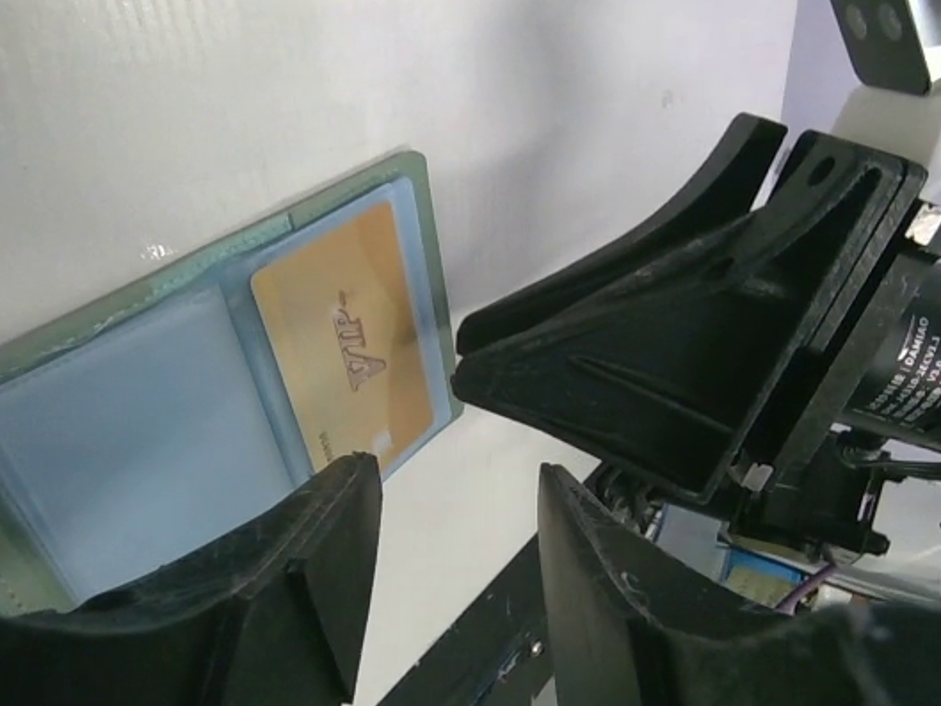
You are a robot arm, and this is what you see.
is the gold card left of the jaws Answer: Yes.
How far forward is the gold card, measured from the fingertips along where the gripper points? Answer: 6.4 centimetres.
